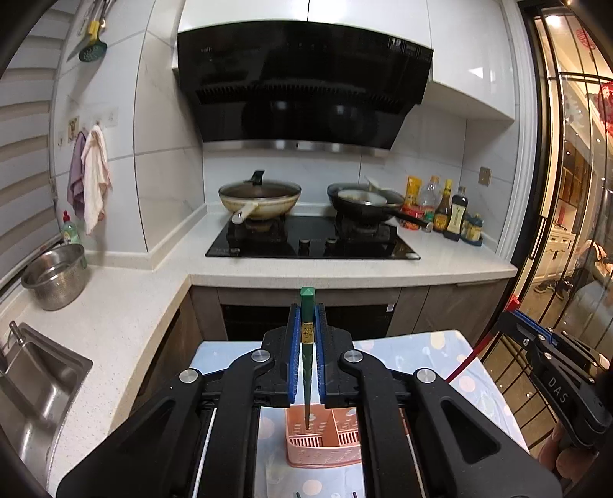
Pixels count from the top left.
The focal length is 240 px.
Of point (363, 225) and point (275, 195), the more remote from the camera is point (363, 225).
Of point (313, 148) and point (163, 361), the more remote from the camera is point (313, 148).
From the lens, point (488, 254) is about 34.7 inches away.
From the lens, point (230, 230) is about 33.4 inches away.
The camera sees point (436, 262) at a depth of 31.0 inches.
